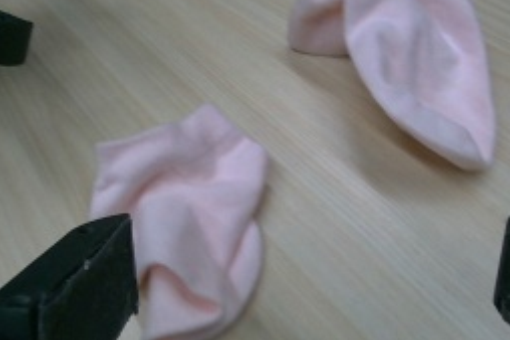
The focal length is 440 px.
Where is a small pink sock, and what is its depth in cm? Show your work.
Position in the image: (181, 178)
Edges: (156, 130), (233, 320)
Apparent size = sqrt((233 - 156)^2 + (320 - 130)^2) = 205 px
Real size: about 8.5 cm
Depth = focal length * real size / apparent size = 440 * 8.5 / 205 = 18.2 cm
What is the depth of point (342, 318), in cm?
17.0
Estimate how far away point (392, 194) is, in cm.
19.5
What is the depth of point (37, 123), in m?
0.24
